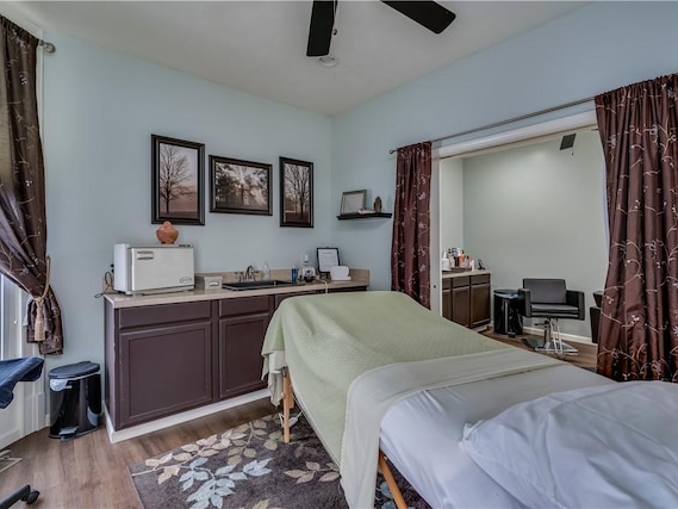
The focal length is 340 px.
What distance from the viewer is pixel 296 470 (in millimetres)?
1899

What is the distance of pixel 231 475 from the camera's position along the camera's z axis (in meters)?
1.87

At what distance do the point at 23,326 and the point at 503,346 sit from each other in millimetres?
2900

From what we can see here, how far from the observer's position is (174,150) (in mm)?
2861

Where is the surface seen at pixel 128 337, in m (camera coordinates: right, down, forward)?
(-1.35, 0.54, 2.24)

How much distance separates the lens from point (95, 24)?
7.52 feet

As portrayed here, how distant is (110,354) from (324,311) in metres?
1.56

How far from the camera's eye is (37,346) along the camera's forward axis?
2.34 meters

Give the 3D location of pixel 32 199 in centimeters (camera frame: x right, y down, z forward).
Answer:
(-192, -34, 222)

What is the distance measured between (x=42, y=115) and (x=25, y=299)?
1234mm

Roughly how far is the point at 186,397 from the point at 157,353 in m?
0.39

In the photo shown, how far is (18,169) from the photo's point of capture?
217cm

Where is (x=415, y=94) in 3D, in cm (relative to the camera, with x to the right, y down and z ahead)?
(67, -139, 290)

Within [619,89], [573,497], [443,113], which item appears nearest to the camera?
[573,497]

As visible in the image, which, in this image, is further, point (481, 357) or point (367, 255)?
point (367, 255)

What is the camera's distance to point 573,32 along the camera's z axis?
196cm

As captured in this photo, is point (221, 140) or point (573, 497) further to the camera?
point (221, 140)

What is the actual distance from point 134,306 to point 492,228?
450cm

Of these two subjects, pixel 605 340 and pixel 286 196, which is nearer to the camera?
pixel 605 340

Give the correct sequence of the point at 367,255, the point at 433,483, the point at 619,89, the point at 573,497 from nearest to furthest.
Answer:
the point at 573,497, the point at 433,483, the point at 619,89, the point at 367,255

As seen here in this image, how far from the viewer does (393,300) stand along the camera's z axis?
2.23 metres

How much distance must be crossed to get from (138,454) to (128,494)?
37cm

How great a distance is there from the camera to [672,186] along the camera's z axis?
1544mm
